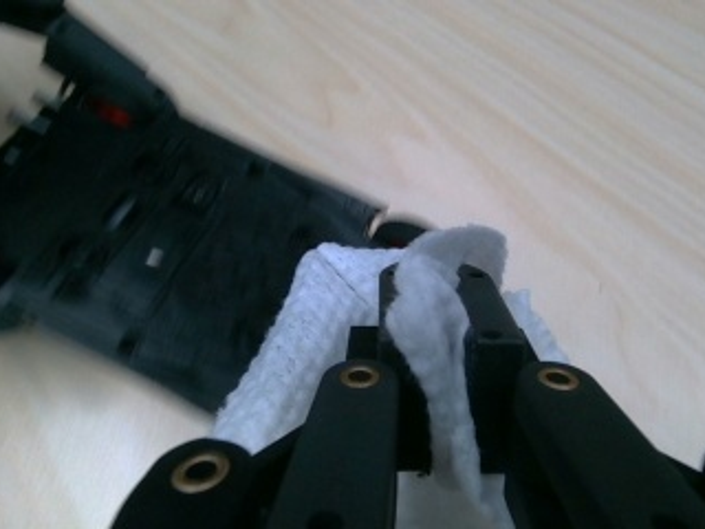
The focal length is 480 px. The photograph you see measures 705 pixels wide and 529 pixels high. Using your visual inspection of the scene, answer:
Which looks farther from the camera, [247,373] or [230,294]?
[230,294]

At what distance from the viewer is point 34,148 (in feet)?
0.41

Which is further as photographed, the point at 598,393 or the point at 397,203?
the point at 397,203

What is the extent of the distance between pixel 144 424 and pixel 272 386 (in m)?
0.07

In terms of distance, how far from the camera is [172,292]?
0.376 feet

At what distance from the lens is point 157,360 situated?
4.31 inches

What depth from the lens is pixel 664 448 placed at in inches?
4.68

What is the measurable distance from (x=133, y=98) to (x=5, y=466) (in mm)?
101

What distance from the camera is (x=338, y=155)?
0.18 metres

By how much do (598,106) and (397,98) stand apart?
81mm

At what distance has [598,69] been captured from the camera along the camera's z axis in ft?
0.65

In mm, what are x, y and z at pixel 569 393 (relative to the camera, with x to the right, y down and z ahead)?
(29, 18, 63)

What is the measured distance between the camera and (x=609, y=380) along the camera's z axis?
129mm

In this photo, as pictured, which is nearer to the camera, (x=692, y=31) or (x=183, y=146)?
(x=183, y=146)

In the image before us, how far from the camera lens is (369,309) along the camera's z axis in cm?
8.9

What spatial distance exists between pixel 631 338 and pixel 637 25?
16.2 centimetres

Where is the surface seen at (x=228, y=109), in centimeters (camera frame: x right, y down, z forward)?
(-5.0, -6.2, 19.5)

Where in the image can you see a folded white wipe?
(302, 340)
